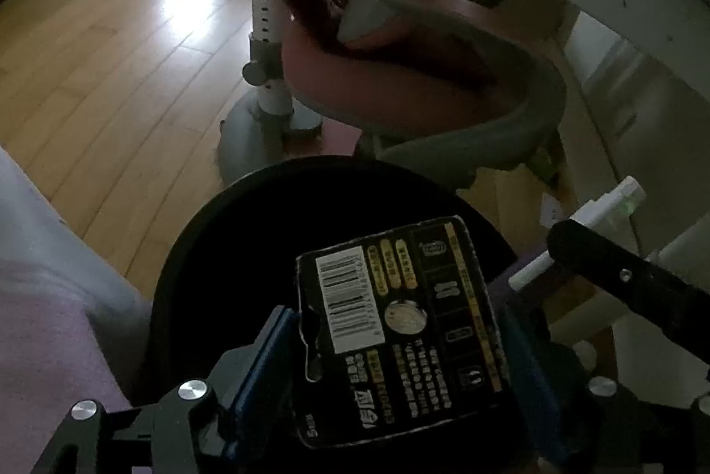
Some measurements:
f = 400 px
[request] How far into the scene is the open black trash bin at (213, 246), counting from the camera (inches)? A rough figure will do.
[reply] 9 inches
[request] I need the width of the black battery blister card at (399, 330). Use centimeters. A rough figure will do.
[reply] 6 centimeters
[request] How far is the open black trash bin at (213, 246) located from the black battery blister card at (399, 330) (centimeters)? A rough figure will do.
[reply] 18 centimeters
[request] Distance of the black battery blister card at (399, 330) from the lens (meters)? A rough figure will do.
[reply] 0.11 meters
